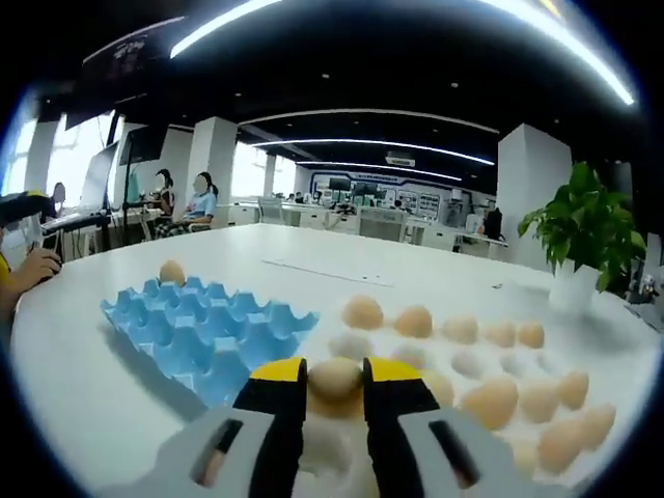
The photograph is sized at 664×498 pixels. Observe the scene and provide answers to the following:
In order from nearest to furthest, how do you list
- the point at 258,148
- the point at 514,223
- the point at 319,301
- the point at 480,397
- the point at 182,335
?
1. the point at 480,397
2. the point at 182,335
3. the point at 319,301
4. the point at 514,223
5. the point at 258,148

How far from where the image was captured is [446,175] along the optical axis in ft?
14.89

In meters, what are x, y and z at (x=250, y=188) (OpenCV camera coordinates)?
(-2.096, -1.711, 4.932)

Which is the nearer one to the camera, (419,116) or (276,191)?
(419,116)

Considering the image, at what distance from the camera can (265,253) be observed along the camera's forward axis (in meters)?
0.55

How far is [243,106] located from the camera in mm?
2953

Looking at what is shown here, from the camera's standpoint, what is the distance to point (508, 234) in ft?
8.05

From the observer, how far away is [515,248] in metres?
2.26

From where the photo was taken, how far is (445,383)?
10.0 cm

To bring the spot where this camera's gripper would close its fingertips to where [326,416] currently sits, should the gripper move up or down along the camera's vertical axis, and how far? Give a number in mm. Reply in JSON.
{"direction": "down", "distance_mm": 35}

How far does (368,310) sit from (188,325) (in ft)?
0.55

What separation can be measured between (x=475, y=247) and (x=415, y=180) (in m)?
2.73

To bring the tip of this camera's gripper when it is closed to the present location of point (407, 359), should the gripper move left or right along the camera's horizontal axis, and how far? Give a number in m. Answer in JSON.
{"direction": "right", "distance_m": 0.047}

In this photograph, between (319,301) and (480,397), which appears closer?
(480,397)

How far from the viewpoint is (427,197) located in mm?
4719

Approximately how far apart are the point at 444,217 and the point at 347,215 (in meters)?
1.60

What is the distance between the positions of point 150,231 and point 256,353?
7.796ft

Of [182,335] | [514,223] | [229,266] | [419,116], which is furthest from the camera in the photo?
[419,116]

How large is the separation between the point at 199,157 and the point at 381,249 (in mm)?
4316

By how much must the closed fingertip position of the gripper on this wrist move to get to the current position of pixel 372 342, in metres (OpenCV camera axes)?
(0.021, 0.019, 0.051)

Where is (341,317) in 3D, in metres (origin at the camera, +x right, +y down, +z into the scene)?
(0.006, 0.060, 0.211)

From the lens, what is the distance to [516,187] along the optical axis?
88.26 inches

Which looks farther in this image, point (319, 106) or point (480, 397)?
point (319, 106)

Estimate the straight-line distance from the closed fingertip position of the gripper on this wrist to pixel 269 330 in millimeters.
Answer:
84

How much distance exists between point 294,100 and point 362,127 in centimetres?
161.2

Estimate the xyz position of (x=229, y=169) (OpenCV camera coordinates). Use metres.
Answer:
(-2.217, -1.847, 3.946)

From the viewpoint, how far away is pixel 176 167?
3502 mm
